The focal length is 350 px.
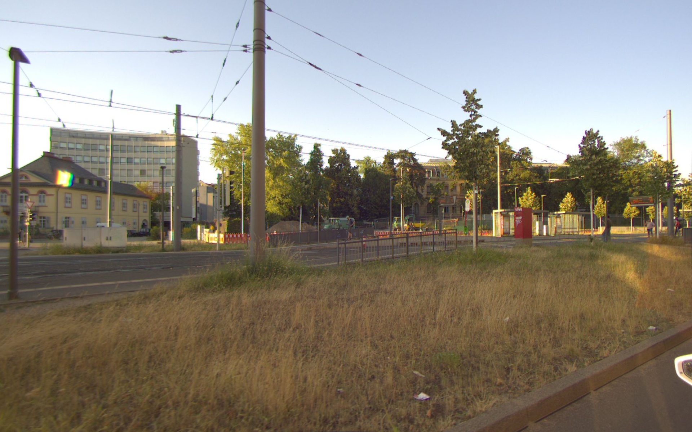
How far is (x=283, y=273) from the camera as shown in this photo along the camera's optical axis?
867 centimetres

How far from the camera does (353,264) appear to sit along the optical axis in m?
11.3

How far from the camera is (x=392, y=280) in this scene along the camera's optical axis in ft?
28.9

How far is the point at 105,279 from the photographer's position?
8.59 metres

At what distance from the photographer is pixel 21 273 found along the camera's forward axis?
1003 centimetres

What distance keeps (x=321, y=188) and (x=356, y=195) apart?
25.6 ft

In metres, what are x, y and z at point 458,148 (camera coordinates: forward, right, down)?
(13.34, 4.12, -2.55)

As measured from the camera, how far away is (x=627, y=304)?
225 inches

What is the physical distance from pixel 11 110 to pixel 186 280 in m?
4.46

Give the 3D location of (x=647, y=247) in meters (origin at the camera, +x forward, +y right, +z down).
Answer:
(18.28, 15.39, 1.40)

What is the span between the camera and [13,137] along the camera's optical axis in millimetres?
6713

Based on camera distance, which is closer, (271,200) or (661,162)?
(661,162)

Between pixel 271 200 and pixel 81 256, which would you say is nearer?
pixel 81 256

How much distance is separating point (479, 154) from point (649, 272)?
238 inches

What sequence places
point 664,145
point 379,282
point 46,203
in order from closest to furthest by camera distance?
point 379,282
point 664,145
point 46,203

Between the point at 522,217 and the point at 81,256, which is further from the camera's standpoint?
the point at 522,217

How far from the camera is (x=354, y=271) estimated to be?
394 inches

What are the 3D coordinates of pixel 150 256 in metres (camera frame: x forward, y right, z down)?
(15.19, -8.48, 1.56)

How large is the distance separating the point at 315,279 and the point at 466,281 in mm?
3588

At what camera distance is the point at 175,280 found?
7.92m

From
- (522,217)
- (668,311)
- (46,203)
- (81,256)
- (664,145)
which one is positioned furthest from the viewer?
(46,203)

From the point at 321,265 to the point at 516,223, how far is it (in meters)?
11.9

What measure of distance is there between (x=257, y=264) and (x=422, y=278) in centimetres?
416
